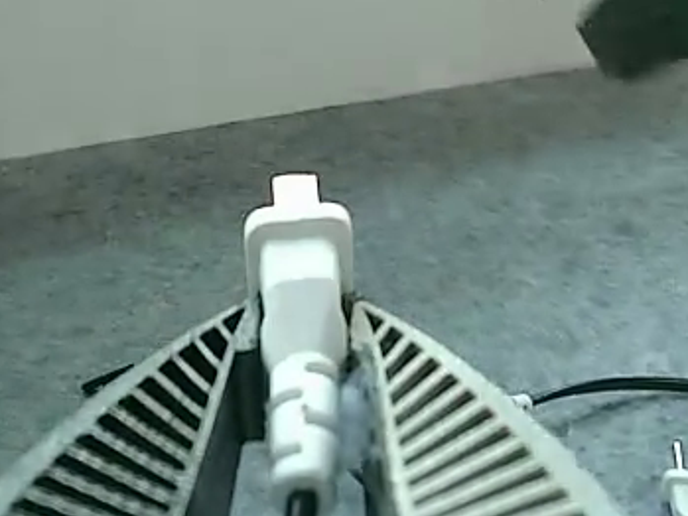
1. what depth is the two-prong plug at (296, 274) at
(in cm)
12.9 centimeters
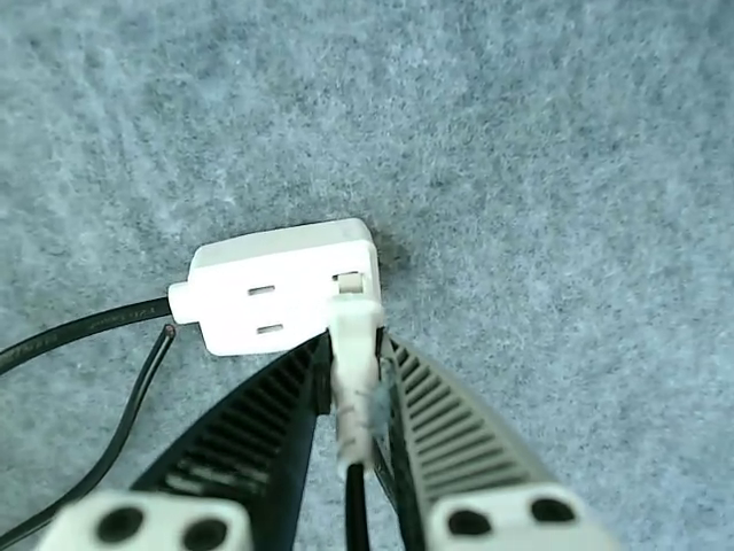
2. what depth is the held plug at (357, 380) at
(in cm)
12.8 centimeters
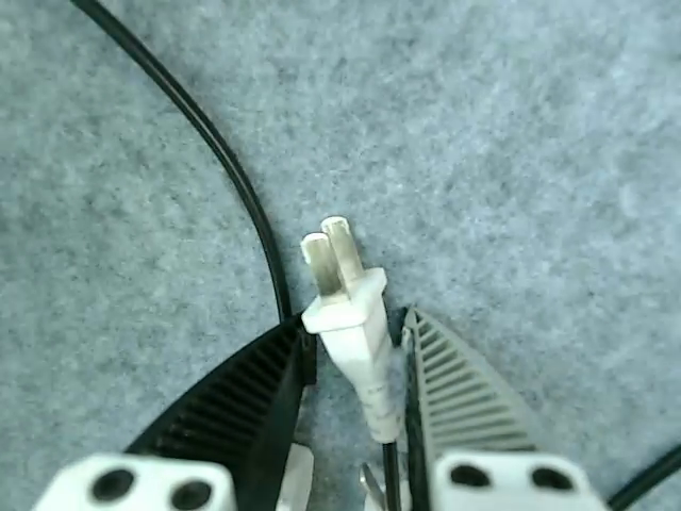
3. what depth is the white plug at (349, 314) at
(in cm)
10.6 centimeters
